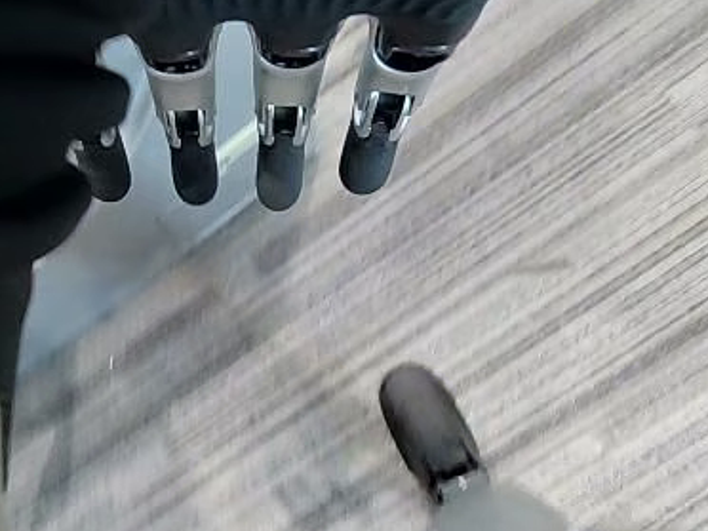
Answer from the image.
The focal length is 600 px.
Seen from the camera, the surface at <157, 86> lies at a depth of 5.6 in.
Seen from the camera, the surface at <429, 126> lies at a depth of 25.5 in.
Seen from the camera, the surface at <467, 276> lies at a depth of 24.3 in.
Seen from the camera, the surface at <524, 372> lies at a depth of 23.7 in.
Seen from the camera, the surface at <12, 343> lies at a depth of 2.5 in.
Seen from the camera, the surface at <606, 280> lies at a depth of 24.5 in.
